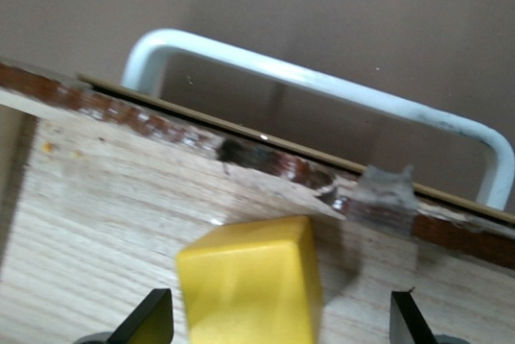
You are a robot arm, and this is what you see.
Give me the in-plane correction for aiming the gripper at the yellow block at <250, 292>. left: 0.5 in / up: 0.6 in
